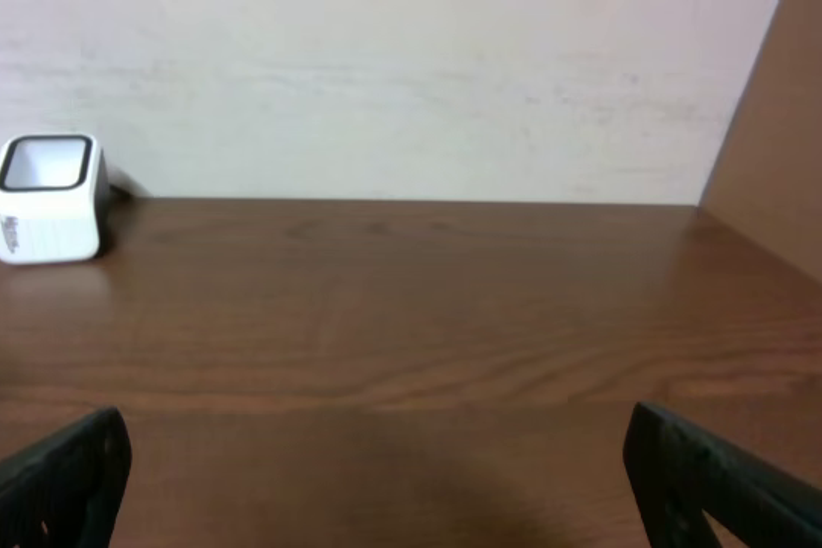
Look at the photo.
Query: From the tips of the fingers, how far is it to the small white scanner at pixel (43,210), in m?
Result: 0.439
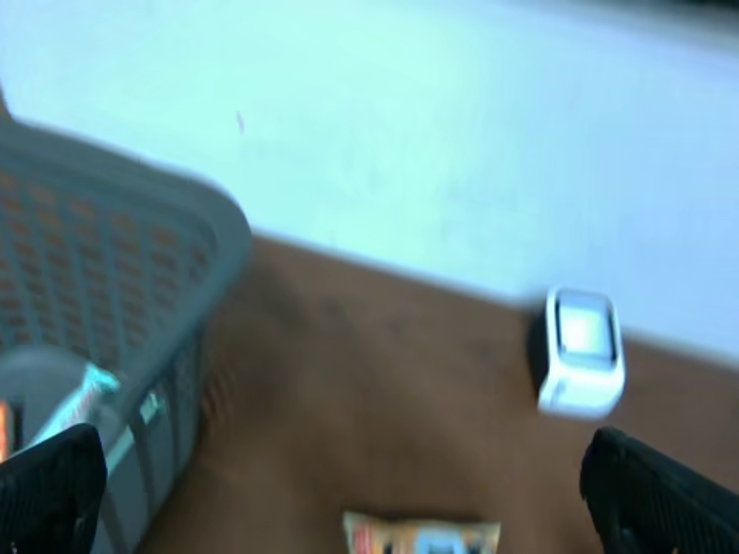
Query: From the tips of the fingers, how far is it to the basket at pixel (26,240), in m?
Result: 0.413
